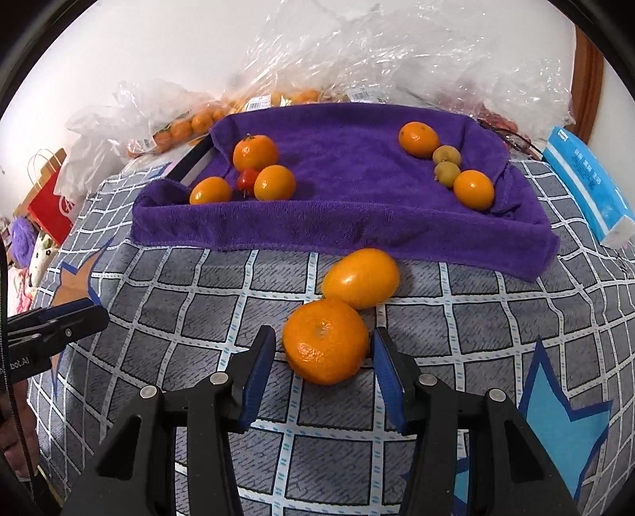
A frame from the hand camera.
For the point at (501,110) versus the point at (256,279), closer to the camera is the point at (256,279).
For the point at (383,377) versus the point at (416,297), closer to the camera is the point at (383,377).
For the point at (159,337) versus the point at (452,156), closer to the camera is the point at (159,337).
In this image, the depth of the point at (153,196) is roughly 17.4 cm.
From the point at (452,156) to the point at (501,110) it is 24.0 cm.
